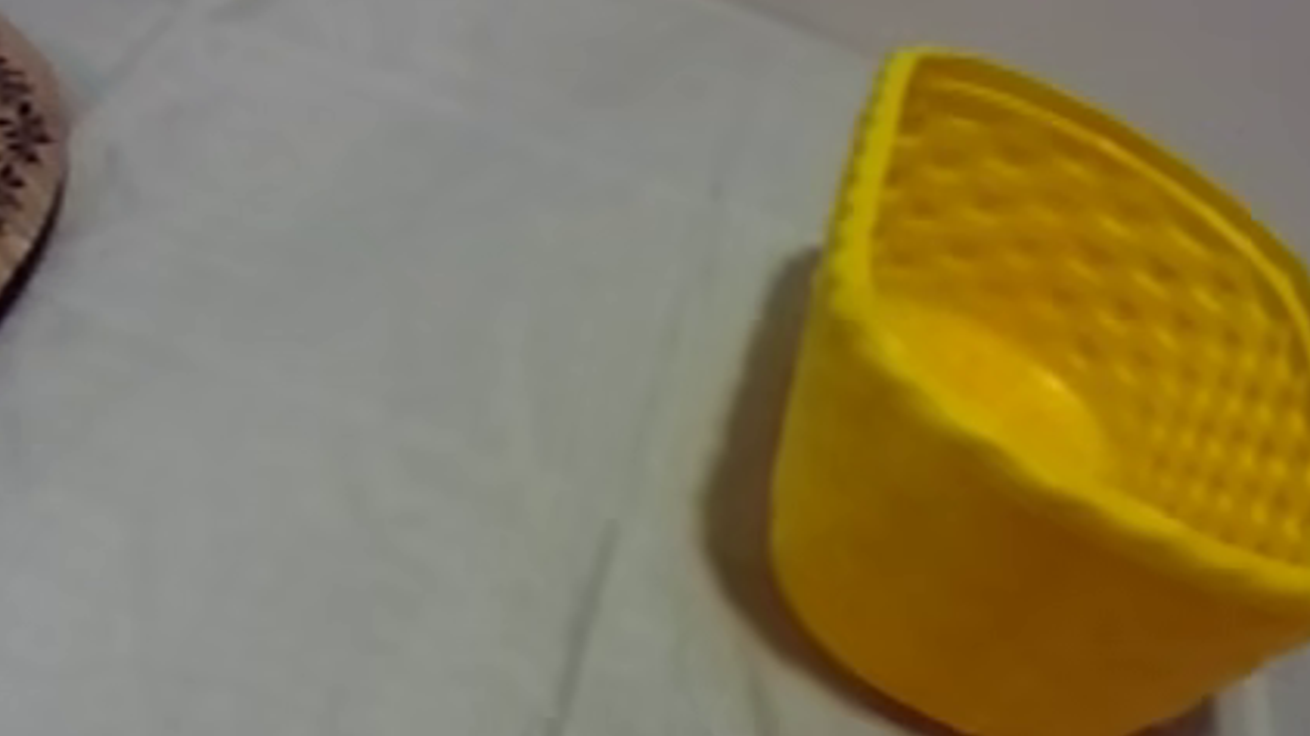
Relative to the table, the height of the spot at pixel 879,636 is 29 mm.
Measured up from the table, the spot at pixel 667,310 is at 0 mm.
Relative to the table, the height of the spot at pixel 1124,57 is 64 mm.
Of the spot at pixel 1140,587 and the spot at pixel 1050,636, the spot at pixel 1050,636 is lower.
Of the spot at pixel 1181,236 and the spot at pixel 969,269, the spot at pixel 1181,236 is higher.
